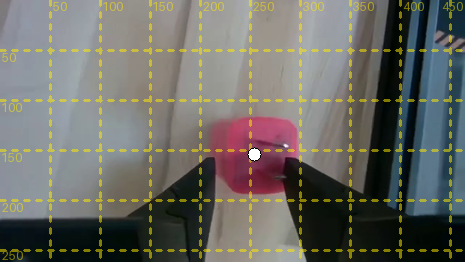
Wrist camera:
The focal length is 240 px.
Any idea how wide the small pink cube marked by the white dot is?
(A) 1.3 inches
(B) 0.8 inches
(A)
